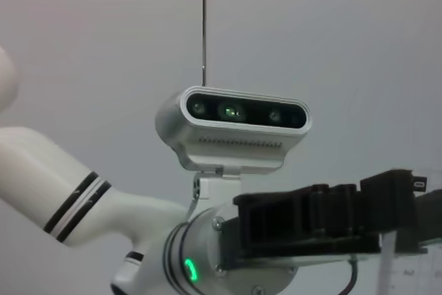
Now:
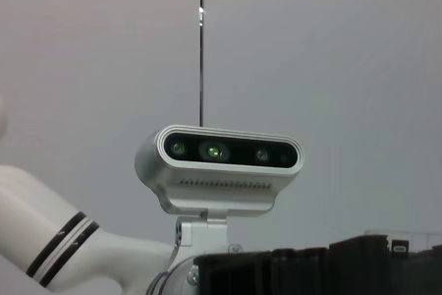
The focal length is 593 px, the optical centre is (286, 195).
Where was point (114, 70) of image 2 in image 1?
[117, 36]
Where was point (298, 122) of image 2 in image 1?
[297, 89]
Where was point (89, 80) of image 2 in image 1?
[93, 45]
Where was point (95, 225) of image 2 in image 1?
[108, 184]
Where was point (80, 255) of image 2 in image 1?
[94, 212]
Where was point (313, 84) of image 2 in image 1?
[313, 51]
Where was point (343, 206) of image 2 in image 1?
[340, 173]
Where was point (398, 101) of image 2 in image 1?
[396, 70]
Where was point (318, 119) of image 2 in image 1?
[318, 87]
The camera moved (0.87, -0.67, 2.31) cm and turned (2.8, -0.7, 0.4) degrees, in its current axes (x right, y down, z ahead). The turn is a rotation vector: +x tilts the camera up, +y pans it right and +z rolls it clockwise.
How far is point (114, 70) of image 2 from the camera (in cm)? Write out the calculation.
Match in image 1: (117, 36)
Lens distortion: small
Corrected for the turn = (117, 36) rotated by (-2.8, 0.7, -0.4) degrees = (126, 68)
Shift in x = 126 - 114 = 12 px
Pixels from centre = 126 - 286 = -160 px
Depth = (focal length * move right - pixels from centre * move ahead) / shift = (593 * 0.87 - (-160) * 2.31) / 12 = (515.91 - (-369.6)) / 12 = 885.51 / 12 = 73.8 cm
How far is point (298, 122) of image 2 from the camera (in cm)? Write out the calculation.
Match in image 1: (297, 89)
Lens distortion: small
Corrected for the turn = (297, 89) rotated by (-2.8, 0.7, -0.4) degrees = (304, 119)
Shift in x = 304 - 298 = 6 px, too small to triangulate
Depth: about 80.1 cm
